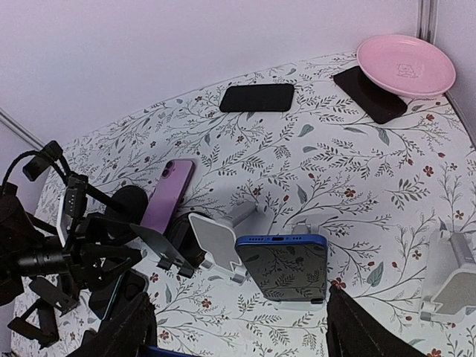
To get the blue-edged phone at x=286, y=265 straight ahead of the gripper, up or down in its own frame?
Move down.
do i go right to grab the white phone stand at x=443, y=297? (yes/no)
yes
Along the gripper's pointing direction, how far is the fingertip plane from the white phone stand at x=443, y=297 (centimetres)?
4.7 cm or so.
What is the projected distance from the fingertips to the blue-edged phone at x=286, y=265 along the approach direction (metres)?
Roughly 0.085 m.
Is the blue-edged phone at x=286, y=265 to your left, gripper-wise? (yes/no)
no
